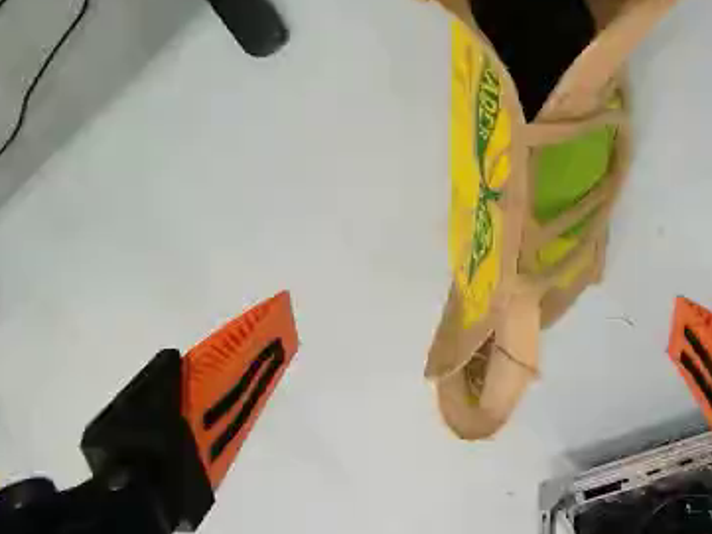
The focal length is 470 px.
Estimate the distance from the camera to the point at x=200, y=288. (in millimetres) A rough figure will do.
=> 989
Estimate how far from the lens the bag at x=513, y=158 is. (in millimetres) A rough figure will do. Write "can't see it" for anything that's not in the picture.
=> 382
